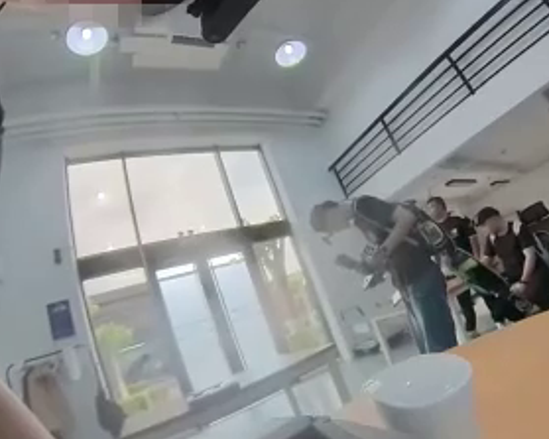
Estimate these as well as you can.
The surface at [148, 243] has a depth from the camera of 508 cm.
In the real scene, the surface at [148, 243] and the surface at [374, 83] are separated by 525 cm, point to point.
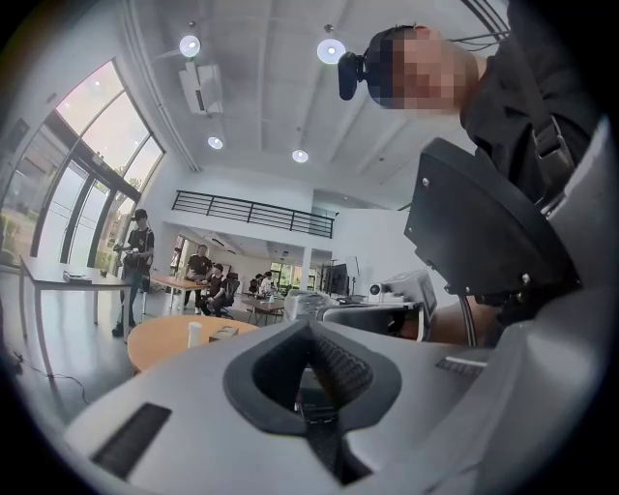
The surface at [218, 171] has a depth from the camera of 554 cm.
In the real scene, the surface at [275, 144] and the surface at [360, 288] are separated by 664 cm, point to point.
